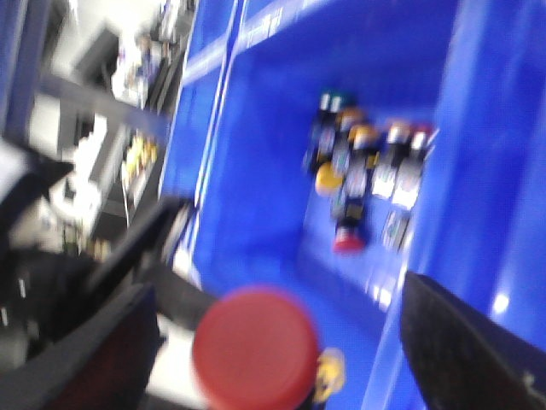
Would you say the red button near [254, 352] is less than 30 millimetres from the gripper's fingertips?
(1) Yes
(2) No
1

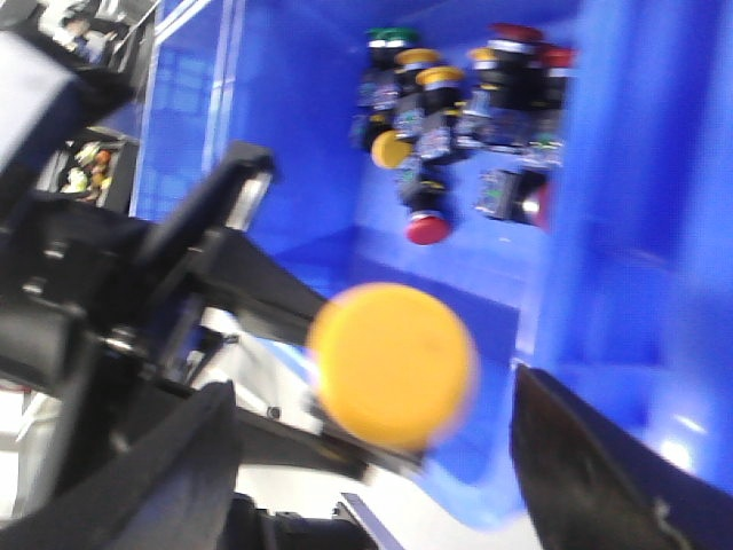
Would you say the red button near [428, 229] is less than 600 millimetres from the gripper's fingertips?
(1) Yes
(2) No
1

